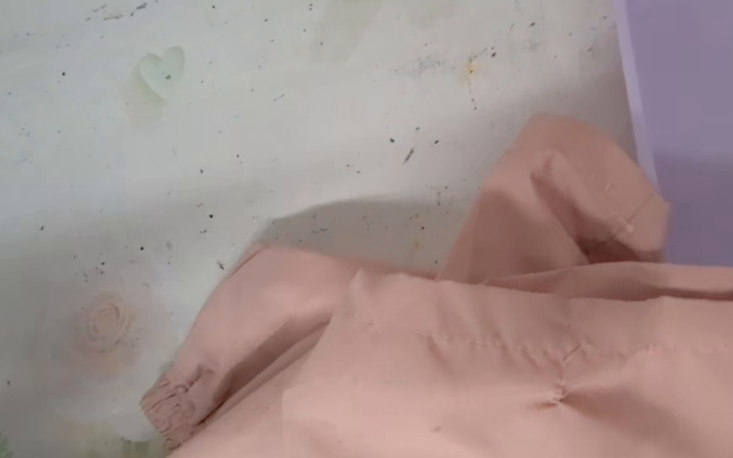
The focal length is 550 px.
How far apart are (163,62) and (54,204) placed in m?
0.115

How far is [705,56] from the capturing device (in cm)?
28.1

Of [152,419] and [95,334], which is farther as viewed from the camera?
[95,334]

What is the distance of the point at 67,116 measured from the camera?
1.477 feet

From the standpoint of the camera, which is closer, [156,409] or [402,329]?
[402,329]

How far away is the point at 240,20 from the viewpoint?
41.1 centimetres

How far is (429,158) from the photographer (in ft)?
1.099

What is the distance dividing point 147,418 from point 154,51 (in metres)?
0.225

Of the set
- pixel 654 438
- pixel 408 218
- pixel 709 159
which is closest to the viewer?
pixel 654 438

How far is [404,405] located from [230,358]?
148 millimetres

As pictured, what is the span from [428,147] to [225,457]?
19.0 cm

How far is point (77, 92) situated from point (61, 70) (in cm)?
2.1

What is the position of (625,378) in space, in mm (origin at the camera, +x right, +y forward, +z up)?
(95, 183, -51)

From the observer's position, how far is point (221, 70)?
0.408m

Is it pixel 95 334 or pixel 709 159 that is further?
pixel 95 334

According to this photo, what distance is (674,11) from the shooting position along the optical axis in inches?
11.60

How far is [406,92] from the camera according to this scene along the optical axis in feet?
1.151

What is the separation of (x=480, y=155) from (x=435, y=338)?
14.4cm

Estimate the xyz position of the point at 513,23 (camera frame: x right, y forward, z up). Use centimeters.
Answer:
(8.8, 33.3, 11.1)

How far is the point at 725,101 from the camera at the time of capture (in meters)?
0.272

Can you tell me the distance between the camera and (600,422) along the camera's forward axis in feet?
0.617

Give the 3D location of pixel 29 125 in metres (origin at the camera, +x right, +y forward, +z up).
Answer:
(-0.218, 0.462, 0.059)

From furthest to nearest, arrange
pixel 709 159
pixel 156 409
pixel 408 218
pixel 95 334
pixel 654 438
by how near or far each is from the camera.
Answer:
pixel 95 334, pixel 156 409, pixel 408 218, pixel 709 159, pixel 654 438
